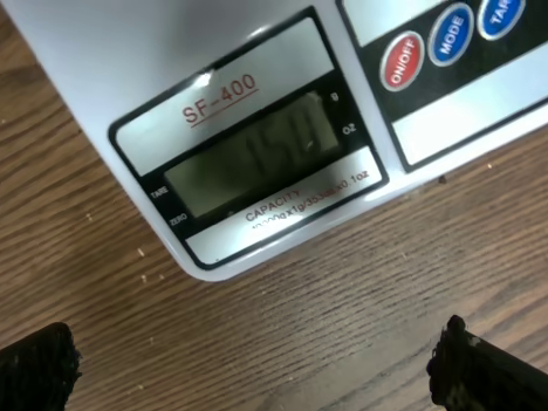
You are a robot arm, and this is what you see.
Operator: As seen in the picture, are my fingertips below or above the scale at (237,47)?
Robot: below
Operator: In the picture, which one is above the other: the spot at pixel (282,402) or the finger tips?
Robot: the finger tips
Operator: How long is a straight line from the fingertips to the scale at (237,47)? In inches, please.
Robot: 3 inches
